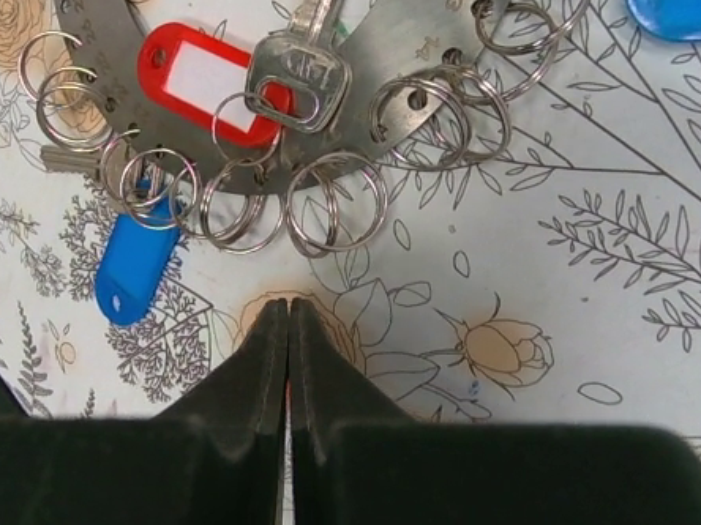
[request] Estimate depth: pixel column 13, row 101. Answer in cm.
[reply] 19.7 cm
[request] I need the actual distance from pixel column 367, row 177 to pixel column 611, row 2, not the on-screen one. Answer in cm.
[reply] 6.2 cm
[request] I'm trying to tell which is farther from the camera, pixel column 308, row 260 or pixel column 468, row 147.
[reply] pixel column 308, row 260
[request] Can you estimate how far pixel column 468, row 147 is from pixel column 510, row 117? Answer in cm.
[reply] 1.7 cm
